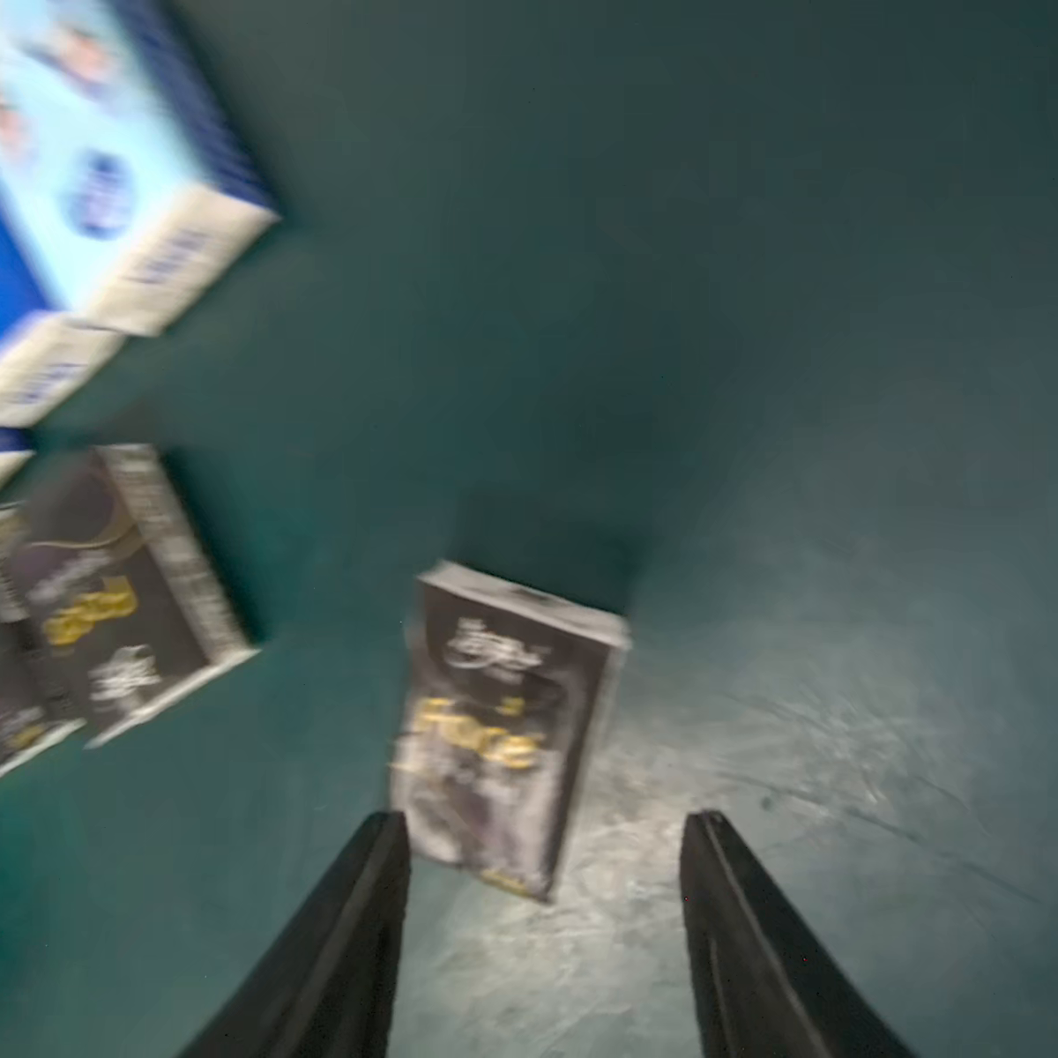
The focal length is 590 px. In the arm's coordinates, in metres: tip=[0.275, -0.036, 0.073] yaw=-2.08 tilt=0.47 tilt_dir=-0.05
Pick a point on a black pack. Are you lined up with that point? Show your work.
Black pack: pixel (514, 655)
Going straight down, the gripper lands at: (555, 769)
Offset right in the picture ~ -0.009 m
Offset up in the picture ~ 0.022 m
Picture right, in the arm's axes = (cos(yaw), sin(yaw)) = (cos(-2.08), sin(-2.08)) = (-0.487, -0.873)
Picture up, in the arm's axes = (-sin(yaw), cos(yaw)) = (0.873, -0.487)
Move = offset right * picture right + offset up * picture up = -0.009 * (-0.487, -0.873) + 0.022 * (0.873, -0.487) = (0.024, -0.003) m
New position = tip + move = (0.275, -0.036) + (0.024, -0.003) = (0.299, -0.039) m
Distance to move = sqrt(0.024**2 + (-0.003)**2) = 0.024 m
Lined up (within 0.02 m)? 0.024 >= 0.02, so no
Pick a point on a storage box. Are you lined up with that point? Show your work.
Storage box: pixel (132, 196)
Going straight down, the gripper lands at: (555, 769)
Offset right in the picture ~ -0.099 m
Offset up in the picture ~ 0.119 m
Picture right, in the arm's axes = (cos(yaw), sin(yaw)) = (cos(-2.08), sin(-2.08)) = (-0.487, -0.873)
Picture up, in the arm's axes = (-sin(yaw), cos(yaw)) = (0.873, -0.487)
Move = offset right * picture right + offset up * picture up = -0.099 * (-0.487, -0.873) + 0.119 * (0.873, -0.487) = (0.152, 0.028) m
New position = tip + move = (0.275, -0.036) + (0.152, 0.028) = (0.427, -0.008) m
Distance to move = sqrt(0.152**2 + 0.028**2) = 0.155 m
Lined up (within 0.02 m)? 0.155 >= 0.02, so no
